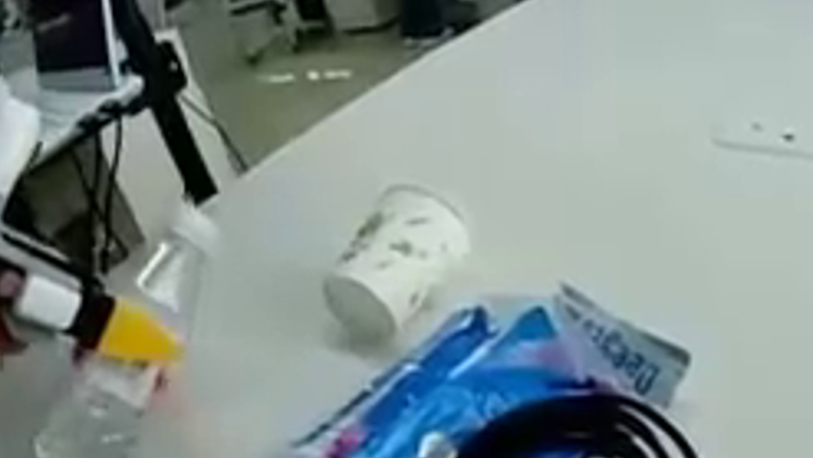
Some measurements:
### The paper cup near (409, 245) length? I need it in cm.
~9.7 cm

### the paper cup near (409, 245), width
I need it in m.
~0.058 m

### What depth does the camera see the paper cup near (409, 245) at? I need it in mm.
~411 mm

